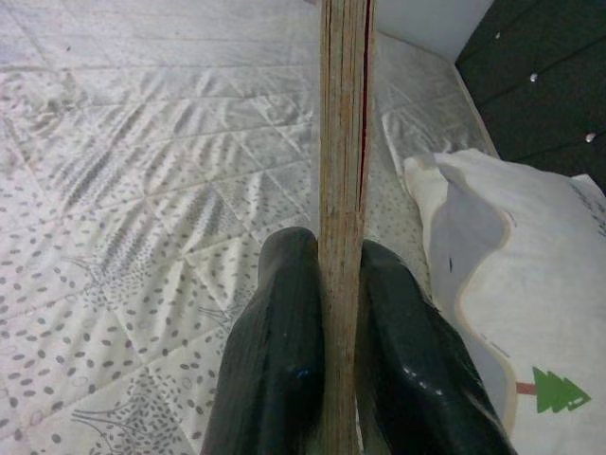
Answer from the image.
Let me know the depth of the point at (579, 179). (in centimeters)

69.4 centimeters

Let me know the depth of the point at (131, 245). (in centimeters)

44.4 centimeters

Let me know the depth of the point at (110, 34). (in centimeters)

70.1 centimeters

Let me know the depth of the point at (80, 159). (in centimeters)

49.7 centimeters

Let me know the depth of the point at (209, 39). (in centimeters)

82.0 centimeters

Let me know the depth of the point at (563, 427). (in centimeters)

34.8 centimeters

